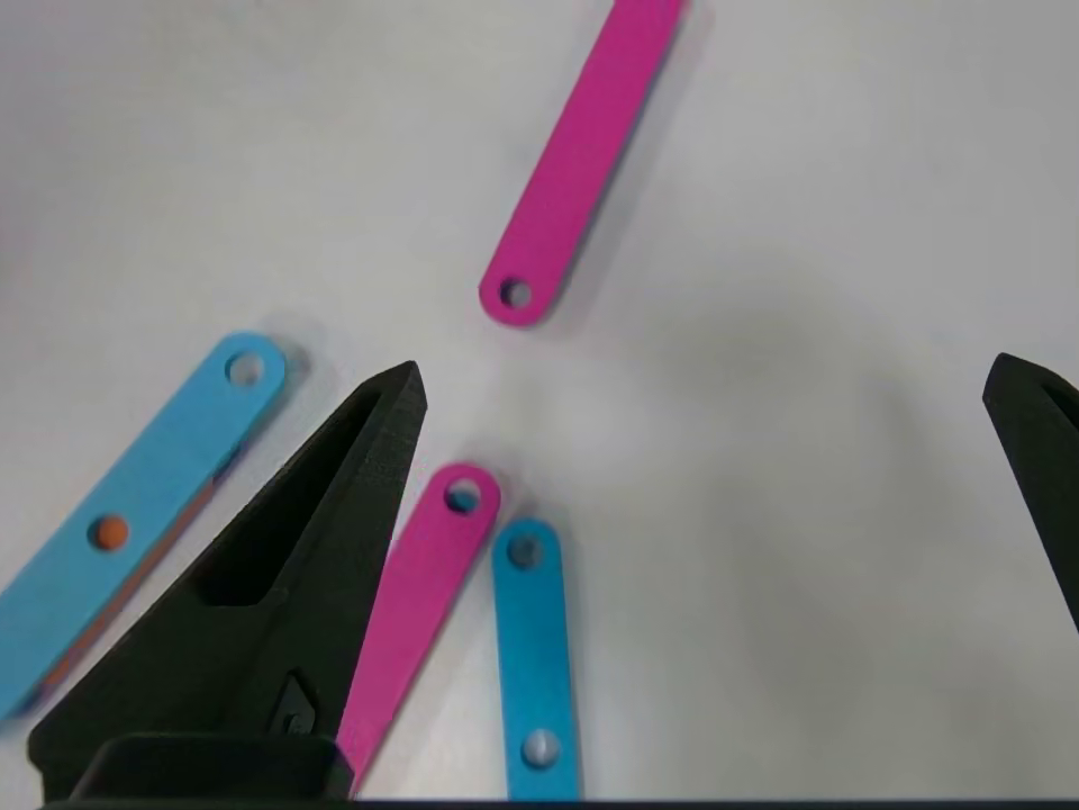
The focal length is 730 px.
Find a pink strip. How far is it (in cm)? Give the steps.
Position in the image: (546, 228)
Endpoints: (548, 141), (611, 170)
Span in pixels = sqrt((611 - 548)**2 + (170 - 141)**2) = 69 px
True span ~ 2.0 cm
Distance from the camera = focal length * true span / span in pixels = 730 * 2.0 / 69 = 21.2 cm
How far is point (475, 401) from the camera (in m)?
0.21
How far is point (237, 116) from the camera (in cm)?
21.3
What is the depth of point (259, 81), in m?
0.22
